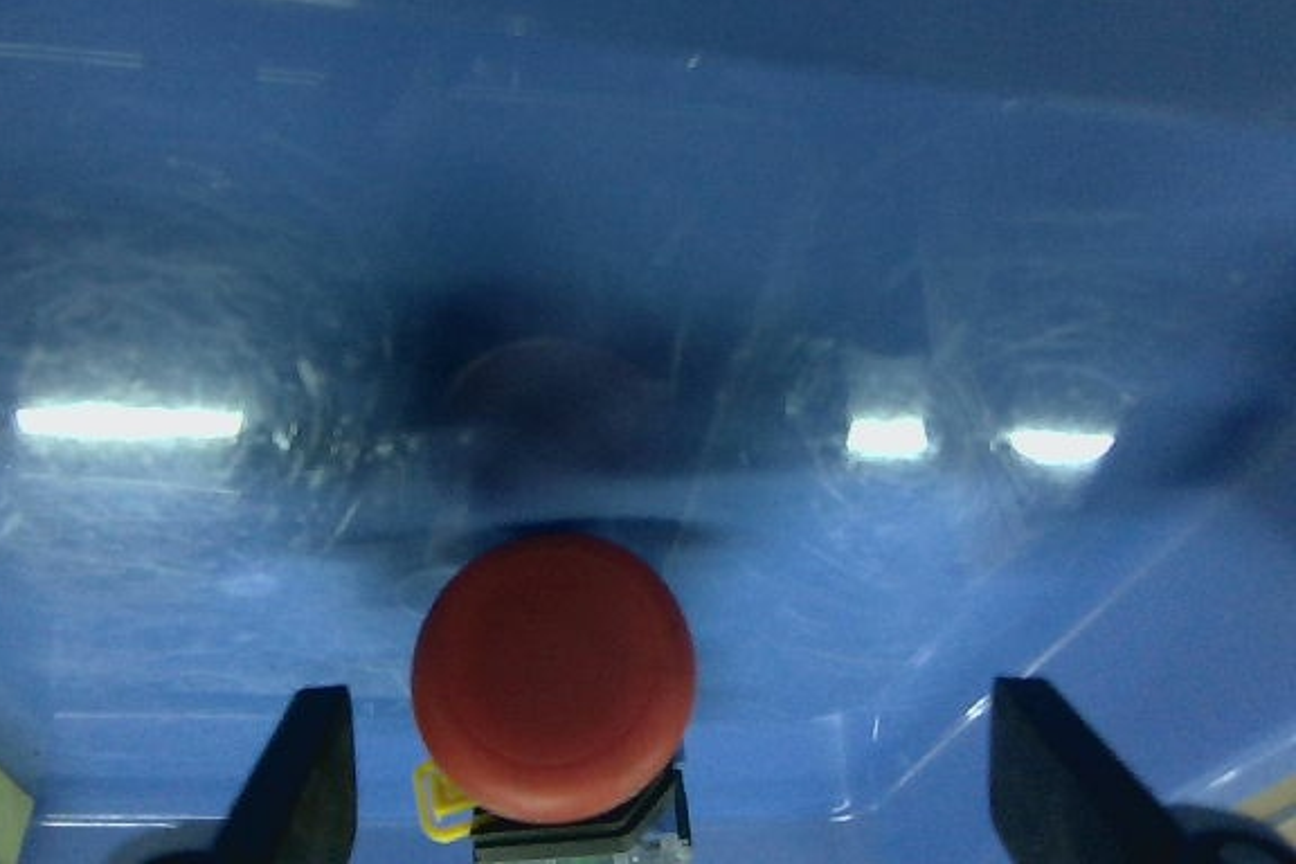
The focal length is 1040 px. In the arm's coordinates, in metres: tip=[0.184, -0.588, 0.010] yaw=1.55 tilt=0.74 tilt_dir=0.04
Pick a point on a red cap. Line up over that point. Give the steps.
Red cap: pixel (556, 673)
Where the gripper would land: (652, 609)
Error right in the picture ≈ -0.017 m
Error up in the picture ≈ 0.028 m (measured parallel to the ground, though from here the point appears below the landing spot)
Picture right, in the arm's axes = (cos(yaw), sin(yaw)) = (cos(1.55), sin(1.55)) = (0.021, 1.000)
Picture up, in the arm's axes = (-sin(yaw), cos(yaw)) = (-1.000, 0.021)
Move = error right * picture right + error up * picture up = -0.017 * (0.021, 1.000) + 0.028 * (-1.000, 0.021) = (-0.028, -0.016) m
Target = tip + move = (0.184, -0.588) + (-0.028, -0.016) = (0.156, -0.604) m
Distance to move = sqrt((-0.028)^2 + (-0.016)^2) = 0.032 m
Lined up to begin with (within 0.02 m)? 0.032 >= 0.02, so no
